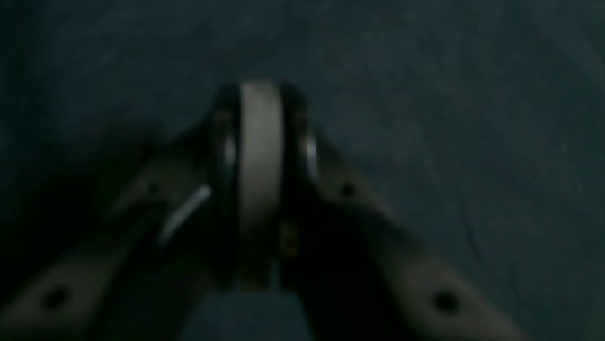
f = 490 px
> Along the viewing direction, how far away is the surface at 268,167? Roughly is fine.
Approximately 10cm.
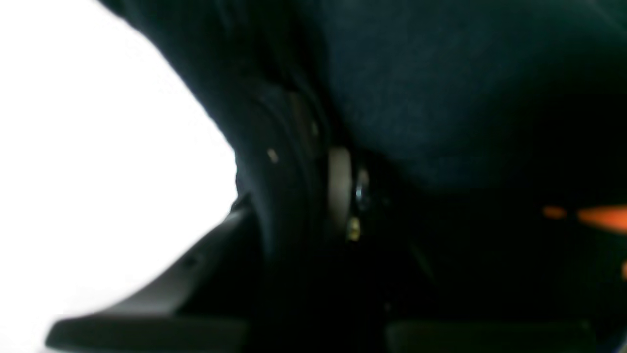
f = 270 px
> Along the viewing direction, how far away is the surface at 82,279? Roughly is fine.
Approximately 14cm.
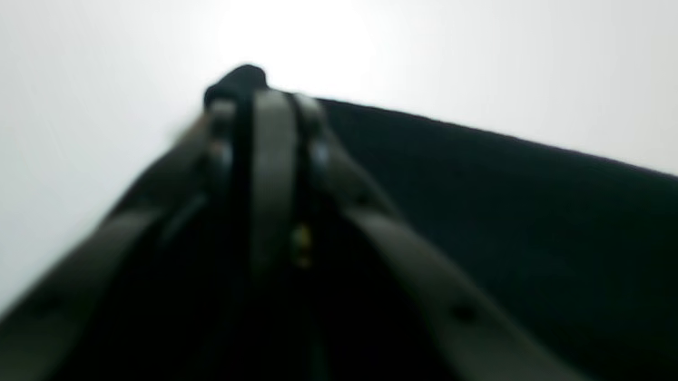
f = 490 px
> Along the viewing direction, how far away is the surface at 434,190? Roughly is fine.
Approximately 14cm.
